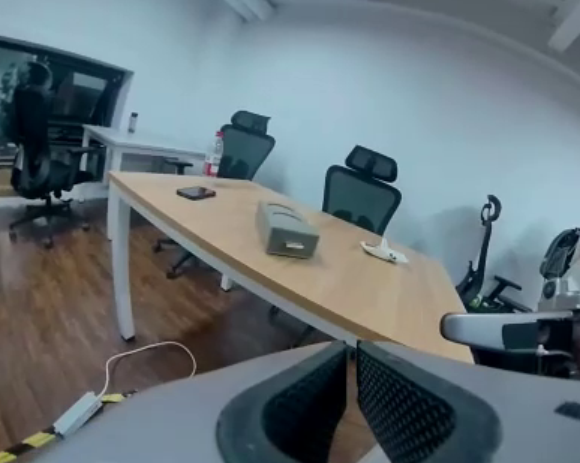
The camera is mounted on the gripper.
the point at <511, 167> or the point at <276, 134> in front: point at <511, 167>
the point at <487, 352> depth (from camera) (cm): 12.4
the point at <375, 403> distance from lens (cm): 8.0
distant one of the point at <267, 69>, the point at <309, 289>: point at <267, 69>
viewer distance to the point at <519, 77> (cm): 102.6
